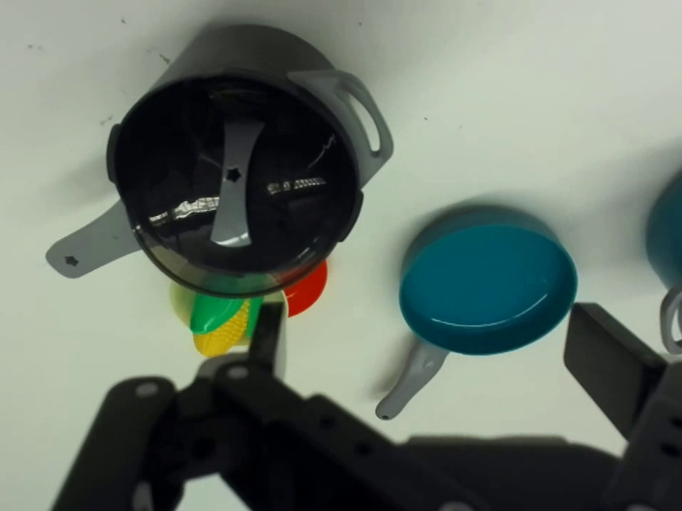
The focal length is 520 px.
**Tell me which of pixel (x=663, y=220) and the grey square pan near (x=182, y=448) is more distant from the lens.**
no grey square pan visible

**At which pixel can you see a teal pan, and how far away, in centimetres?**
(x=489, y=279), 36.5 centimeters

